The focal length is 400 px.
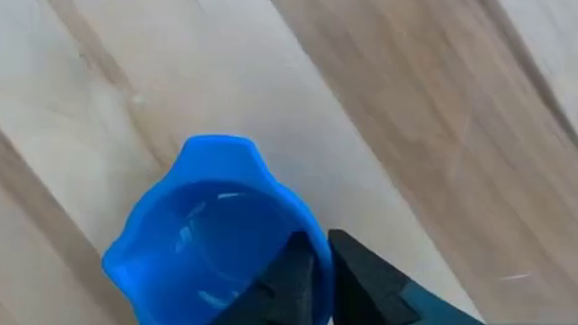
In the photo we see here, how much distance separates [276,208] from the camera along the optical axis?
10.4cm

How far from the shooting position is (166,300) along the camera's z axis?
4.13 inches

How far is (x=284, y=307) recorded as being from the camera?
6.3 centimetres

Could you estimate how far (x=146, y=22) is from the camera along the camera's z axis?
0.353 ft

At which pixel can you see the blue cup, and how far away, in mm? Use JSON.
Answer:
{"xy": [206, 251], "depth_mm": 114}

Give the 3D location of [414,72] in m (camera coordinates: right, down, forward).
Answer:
(0.032, -0.023, 0.102)

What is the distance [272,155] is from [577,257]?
0.087 metres

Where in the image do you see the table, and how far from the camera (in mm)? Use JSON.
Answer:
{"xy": [475, 92], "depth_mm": 101}

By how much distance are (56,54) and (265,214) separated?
2.95 inches

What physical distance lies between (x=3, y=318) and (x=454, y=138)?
0.159 m

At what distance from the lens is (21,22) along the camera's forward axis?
112 mm

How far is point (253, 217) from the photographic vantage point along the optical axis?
110 mm

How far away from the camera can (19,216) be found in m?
0.126

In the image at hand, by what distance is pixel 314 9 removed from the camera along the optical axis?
10.2 centimetres

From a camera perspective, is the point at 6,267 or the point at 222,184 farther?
the point at 6,267

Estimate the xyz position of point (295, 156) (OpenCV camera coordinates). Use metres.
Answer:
(0.002, -0.001, 0.110)

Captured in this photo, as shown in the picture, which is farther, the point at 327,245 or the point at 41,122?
the point at 41,122
